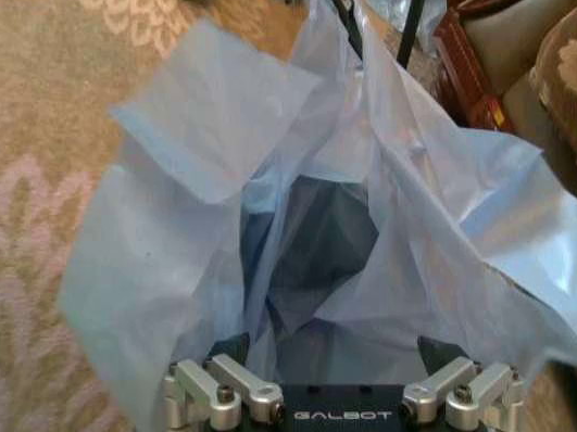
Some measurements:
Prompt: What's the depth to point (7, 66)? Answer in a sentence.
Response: Point (7, 66) sits 50.5 cm from the camera.

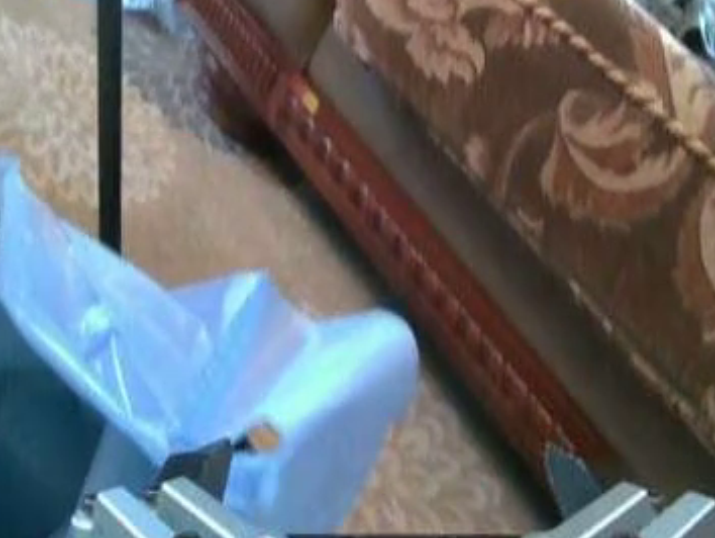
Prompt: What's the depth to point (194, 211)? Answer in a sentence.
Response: Point (194, 211) sits 91.9 cm from the camera.

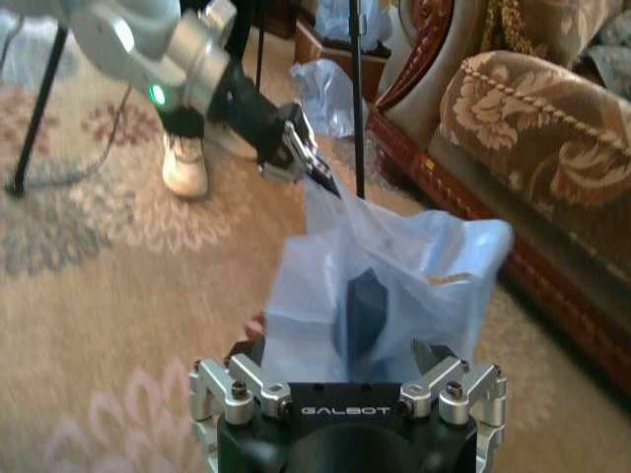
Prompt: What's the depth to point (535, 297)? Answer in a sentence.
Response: Point (535, 297) sits 87.5 cm from the camera.

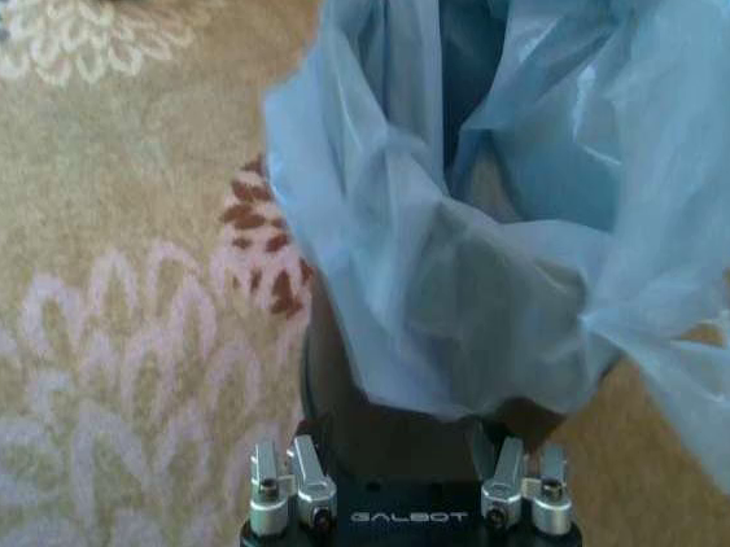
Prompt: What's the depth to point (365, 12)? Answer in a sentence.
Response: Point (365, 12) sits 21.7 cm from the camera.

